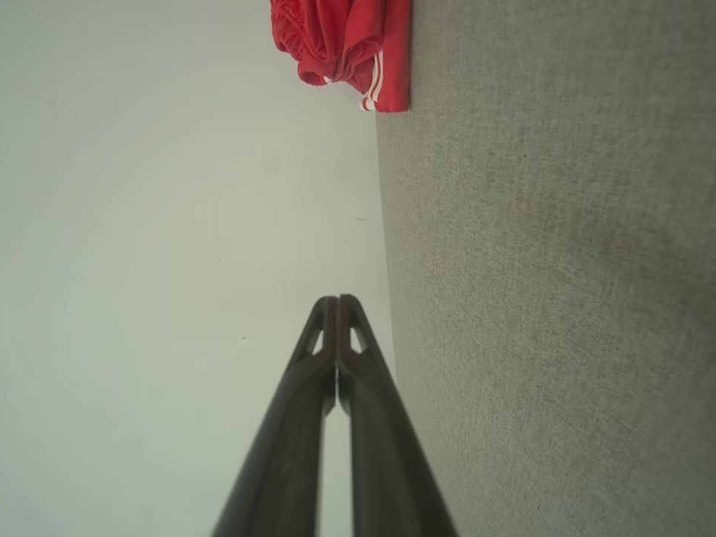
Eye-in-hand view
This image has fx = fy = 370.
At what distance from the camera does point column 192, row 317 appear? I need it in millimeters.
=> About 602 millimeters from the camera.
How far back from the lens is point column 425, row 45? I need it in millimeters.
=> Point column 425, row 45 sits about 219 millimeters away.
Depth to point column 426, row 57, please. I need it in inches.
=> Point column 426, row 57 sits about 8.7 inches away.
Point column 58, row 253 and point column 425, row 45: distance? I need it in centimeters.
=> Roughly 58.3 centimeters.
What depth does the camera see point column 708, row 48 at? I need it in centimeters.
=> Around 8.0 centimeters.
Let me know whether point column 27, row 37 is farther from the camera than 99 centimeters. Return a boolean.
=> False
